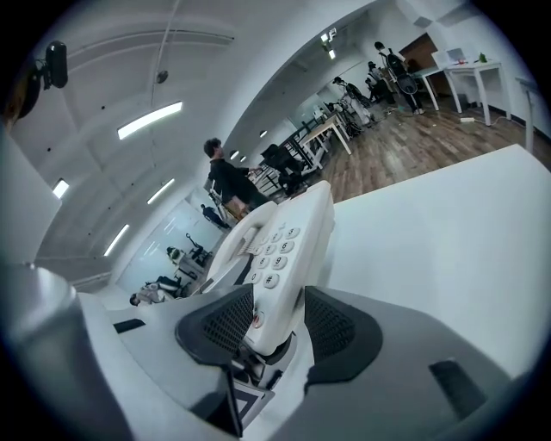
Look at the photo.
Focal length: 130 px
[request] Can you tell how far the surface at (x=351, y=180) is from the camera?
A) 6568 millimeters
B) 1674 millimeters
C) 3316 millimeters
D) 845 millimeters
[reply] B)
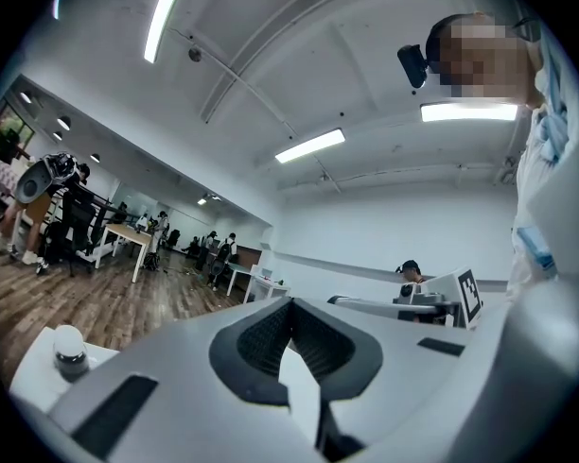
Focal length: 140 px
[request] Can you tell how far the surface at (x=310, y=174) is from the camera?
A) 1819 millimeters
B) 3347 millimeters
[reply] B)
